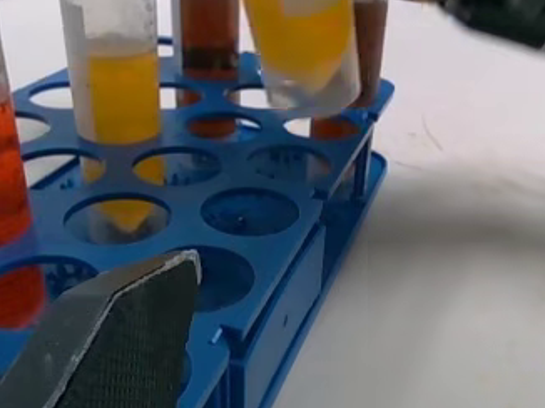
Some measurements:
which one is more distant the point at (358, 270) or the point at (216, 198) My answer is the point at (358, 270).
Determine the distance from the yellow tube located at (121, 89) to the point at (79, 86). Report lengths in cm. Around 1.3 cm.
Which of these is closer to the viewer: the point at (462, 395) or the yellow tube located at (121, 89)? It looks like the point at (462, 395) is nearer.
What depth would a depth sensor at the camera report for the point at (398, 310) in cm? Approximately 23.1 cm.
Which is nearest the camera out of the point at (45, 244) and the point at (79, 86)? The point at (45, 244) is in front.
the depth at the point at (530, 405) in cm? Roughly 19.2 cm.
